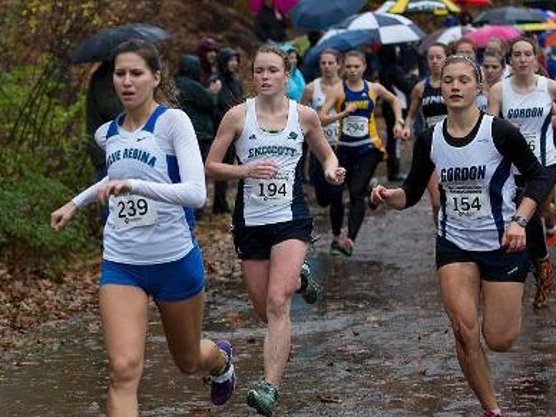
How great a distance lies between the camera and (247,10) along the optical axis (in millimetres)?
41192

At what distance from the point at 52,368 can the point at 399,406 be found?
271 centimetres

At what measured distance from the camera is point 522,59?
12.7 m

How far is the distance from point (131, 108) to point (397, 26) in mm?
16963

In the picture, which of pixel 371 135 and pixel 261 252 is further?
pixel 371 135

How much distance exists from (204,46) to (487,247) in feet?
40.1

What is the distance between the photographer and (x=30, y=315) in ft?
43.1

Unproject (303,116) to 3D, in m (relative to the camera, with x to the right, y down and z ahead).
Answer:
(0.14, -0.52, 9.75)

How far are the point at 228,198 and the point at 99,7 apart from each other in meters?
4.34

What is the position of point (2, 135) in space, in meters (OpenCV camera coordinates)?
(-2.63, -0.70, 16.56)

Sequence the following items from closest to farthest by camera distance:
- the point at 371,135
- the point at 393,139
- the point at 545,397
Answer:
the point at 545,397 < the point at 371,135 < the point at 393,139

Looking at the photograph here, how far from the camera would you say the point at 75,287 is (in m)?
14.5

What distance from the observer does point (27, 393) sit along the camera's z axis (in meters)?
10.2

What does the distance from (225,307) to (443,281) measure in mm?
5094

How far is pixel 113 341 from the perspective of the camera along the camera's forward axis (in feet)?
23.6

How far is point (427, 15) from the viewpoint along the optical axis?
154 ft

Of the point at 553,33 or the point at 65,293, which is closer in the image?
the point at 65,293

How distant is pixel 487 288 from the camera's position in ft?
27.9

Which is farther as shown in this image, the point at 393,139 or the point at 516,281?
the point at 393,139

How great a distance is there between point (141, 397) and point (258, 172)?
5.63 feet

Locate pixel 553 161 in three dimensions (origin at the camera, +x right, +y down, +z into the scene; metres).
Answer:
(2.05, -0.35, 12.80)

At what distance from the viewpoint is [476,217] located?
849cm

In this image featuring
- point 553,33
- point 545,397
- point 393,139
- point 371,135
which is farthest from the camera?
point 553,33
